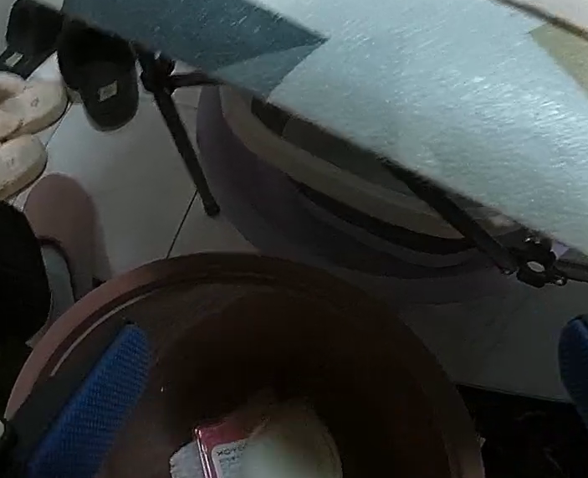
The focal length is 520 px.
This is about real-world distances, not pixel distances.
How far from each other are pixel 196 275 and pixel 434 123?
0.19 m

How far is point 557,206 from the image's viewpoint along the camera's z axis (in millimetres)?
118

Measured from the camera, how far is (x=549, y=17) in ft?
0.44

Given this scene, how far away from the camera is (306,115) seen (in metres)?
0.14

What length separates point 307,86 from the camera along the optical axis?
0.14 meters

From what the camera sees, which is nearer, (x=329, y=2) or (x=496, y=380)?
(x=329, y=2)

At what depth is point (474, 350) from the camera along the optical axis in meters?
0.58

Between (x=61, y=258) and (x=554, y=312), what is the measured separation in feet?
2.03

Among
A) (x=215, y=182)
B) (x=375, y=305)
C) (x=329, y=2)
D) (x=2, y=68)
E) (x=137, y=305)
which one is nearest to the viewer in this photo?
(x=329, y=2)

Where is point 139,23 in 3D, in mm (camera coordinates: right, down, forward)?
(-56, -73, 162)

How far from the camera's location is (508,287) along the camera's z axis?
61.1cm

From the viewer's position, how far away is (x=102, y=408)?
0.306 ft

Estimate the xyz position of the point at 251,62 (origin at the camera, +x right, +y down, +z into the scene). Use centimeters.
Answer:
(-1.3, -5.2, 14.7)

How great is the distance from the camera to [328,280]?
0.27 metres

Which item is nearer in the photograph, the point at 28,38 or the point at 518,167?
the point at 518,167

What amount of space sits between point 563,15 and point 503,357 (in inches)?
20.45

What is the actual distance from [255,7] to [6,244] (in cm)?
39.8

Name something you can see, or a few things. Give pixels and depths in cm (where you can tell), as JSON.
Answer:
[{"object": "yogurt cup", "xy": [290, 471]}, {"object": "brown bin", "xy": [439, 449], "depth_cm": 24.1}]
